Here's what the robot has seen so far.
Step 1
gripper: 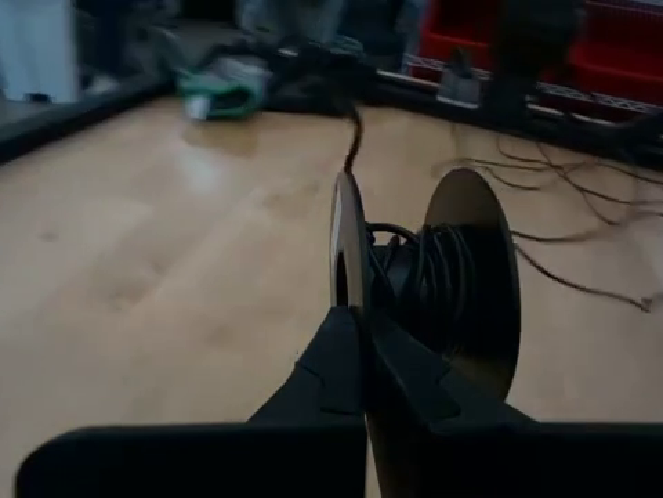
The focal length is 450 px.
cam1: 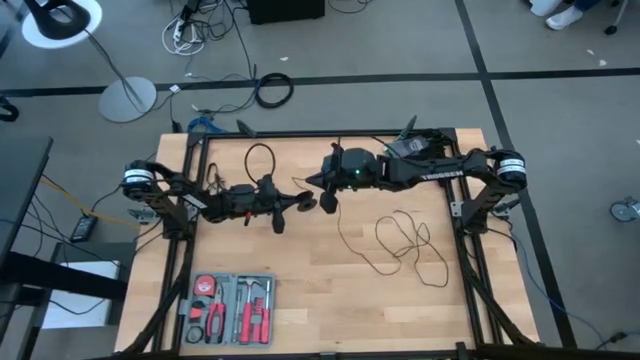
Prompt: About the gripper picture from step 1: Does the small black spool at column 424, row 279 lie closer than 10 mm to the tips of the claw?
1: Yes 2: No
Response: 2: No

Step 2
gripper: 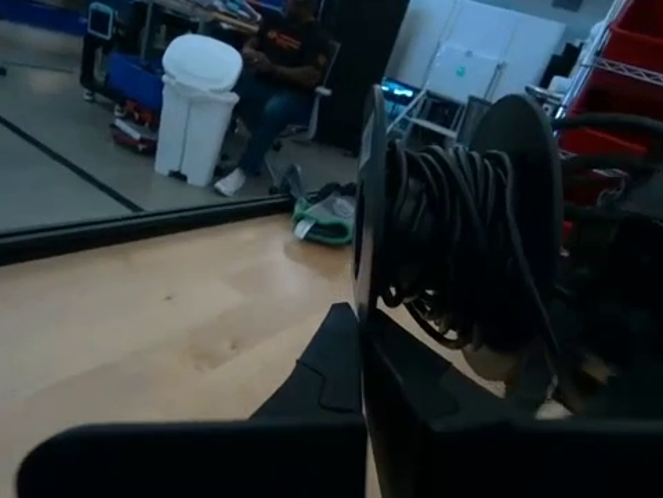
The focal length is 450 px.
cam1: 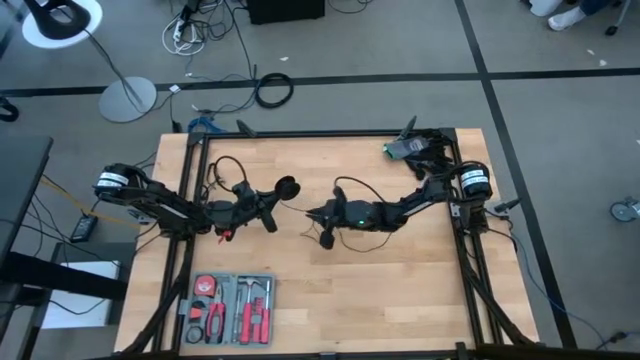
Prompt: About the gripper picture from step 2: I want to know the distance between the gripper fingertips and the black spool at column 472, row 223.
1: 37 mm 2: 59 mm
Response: 1: 37 mm

